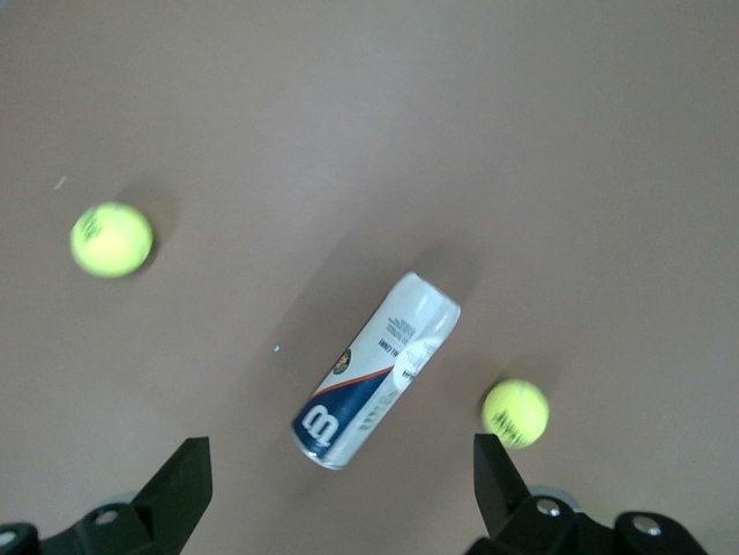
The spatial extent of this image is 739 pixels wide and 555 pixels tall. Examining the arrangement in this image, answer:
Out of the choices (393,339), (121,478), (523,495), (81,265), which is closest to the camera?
(523,495)

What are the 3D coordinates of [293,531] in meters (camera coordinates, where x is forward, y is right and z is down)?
(0.550, -0.097, 0.312)

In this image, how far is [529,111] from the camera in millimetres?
478

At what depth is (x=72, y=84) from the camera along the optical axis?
0.45 m

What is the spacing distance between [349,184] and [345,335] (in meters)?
0.17

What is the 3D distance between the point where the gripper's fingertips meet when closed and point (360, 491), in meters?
0.43

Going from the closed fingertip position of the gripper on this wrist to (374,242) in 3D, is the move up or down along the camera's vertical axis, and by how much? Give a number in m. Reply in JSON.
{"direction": "up", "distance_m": 0.100}

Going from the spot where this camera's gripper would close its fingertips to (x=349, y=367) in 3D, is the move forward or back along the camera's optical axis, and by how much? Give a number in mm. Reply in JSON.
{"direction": "forward", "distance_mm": 289}

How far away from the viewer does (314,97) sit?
0.46 m

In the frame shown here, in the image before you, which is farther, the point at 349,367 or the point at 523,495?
the point at 349,367

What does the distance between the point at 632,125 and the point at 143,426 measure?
2.123 ft

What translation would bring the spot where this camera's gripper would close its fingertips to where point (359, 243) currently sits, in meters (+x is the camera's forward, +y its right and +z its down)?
(0.328, -0.003, -0.099)

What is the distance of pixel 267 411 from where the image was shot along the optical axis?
0.52 metres

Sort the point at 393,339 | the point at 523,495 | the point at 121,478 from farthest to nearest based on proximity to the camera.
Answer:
the point at 121,478
the point at 393,339
the point at 523,495

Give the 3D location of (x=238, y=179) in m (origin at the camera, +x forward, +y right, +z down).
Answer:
(0.472, -0.141, -0.105)

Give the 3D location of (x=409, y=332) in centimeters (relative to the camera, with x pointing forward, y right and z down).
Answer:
(43.9, 3.6, 5.2)

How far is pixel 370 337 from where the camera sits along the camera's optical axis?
45.2 centimetres

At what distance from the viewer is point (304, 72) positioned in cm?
45.7

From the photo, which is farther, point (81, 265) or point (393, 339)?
point (81, 265)

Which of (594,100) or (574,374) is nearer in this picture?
(594,100)

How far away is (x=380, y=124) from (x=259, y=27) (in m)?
0.15

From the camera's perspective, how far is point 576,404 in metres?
0.54

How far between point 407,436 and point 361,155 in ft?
1.08

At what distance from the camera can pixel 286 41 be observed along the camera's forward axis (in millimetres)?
451

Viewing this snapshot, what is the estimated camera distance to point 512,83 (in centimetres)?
47.2

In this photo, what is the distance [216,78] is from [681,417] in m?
0.68

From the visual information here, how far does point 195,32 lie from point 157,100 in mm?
77
